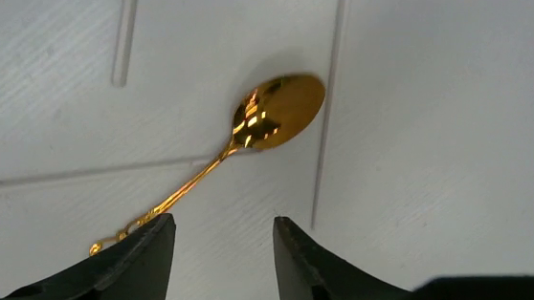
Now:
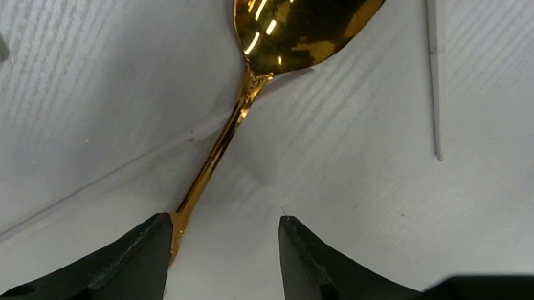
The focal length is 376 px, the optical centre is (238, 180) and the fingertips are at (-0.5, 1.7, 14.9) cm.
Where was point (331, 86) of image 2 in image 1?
[268, 166]
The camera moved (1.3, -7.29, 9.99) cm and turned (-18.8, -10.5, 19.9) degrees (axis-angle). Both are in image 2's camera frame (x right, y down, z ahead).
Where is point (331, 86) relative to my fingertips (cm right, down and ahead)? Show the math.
Match in image 1: (268, 166)
Lens distortion: small
Without the rotation = (268, 166) rotated by (18.8, 10.5, -19.9) degrees = (313, 12)
Shift in y = 12 - 86 = -74 px
Pixels from centre = 12 - 180 = -168 px
Depth = (focal length · move down - pixels from centre · move ahead) / shift = (376 · (-7.29) - (-168) · 9.99) / (-74) = (-2741.04 - (-1678.32)) / (-74) = -1062.72 / (-74) = 14.4 cm
Right of the camera = (x - centre x) · depth / focal length = (331 - 238) · 14.4 / 376 = 3.6 cm
Down from the camera = (y - centre y) · depth / focal length = (86 - 180) · 14.4 / 376 = -3.6 cm
Offset = (right, down, depth) - fingertips = (3.6, -3.6, 14.4) - (-0.5, 1.7, 14.9) = (4.1, -5.3, -0.5) cm
Would closing now pinch that exact spot? no
